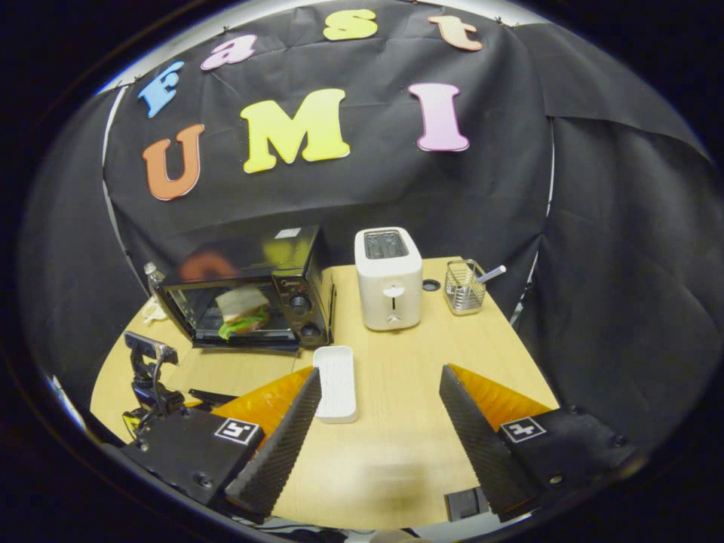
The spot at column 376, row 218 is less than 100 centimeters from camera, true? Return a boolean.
true
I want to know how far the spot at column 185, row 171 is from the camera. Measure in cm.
The depth is 64.9 centimeters.
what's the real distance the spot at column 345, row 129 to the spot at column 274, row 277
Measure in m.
It comes to 0.593 meters.
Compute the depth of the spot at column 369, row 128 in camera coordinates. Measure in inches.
The depth is 24.7 inches.
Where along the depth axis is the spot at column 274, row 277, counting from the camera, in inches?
The spot at column 274, row 277 sits about 14.2 inches away.
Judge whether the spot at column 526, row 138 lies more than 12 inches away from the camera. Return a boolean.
true
